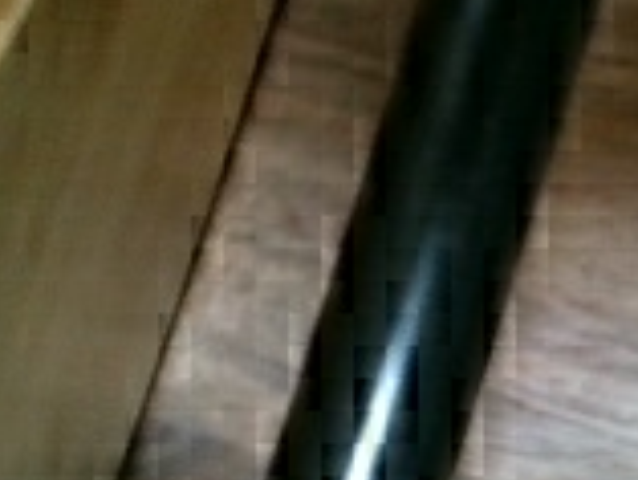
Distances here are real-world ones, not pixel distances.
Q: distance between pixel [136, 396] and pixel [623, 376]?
Approx. 8.1 cm
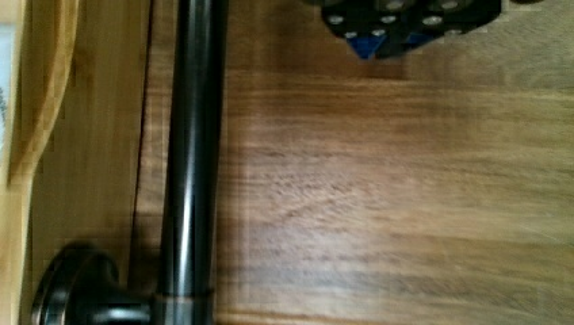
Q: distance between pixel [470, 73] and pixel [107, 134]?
Approx. 20.0 cm
